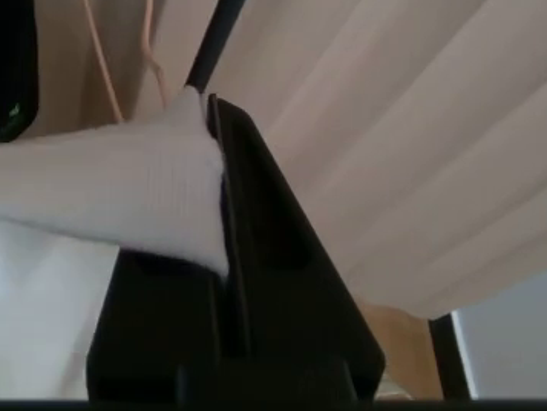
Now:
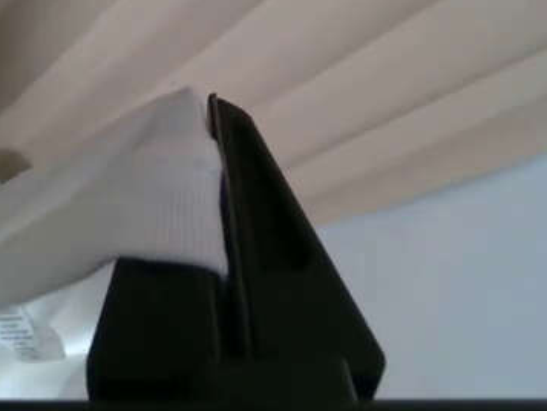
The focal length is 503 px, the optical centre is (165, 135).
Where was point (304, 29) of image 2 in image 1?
[499, 64]
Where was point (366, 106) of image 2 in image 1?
out of view
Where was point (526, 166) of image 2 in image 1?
out of view
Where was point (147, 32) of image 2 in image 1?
[326, 112]
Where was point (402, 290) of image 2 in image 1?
out of view
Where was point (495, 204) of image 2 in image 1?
out of view
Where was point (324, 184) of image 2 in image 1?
out of view
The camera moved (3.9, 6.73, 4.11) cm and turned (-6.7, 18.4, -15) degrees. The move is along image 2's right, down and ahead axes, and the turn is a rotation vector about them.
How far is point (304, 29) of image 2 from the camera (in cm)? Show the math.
Match in image 1: (499, 64)
Lens distortion: small
Corrected for the turn = (499, 64) rotated by (6.7, -18.4, 15) degrees = (318, 76)
Disparity in y = 76 − 29 = 47 px
Pixels from centre = 76 − 135 = -59 px
Depth = (focal length × move down − pixels from centre × move ahead) ÷ disparity = (503 × 6.73 − (-59) × 4.11) ÷ 47 = (3385.19 − (-242.49)) ÷ 47 = 3627.68 ÷ 47 = 77.2 cm
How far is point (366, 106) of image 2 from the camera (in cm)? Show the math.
Match in image 1: out of view, so can't triangulate
Estimated depth ≈ 89.3 cm
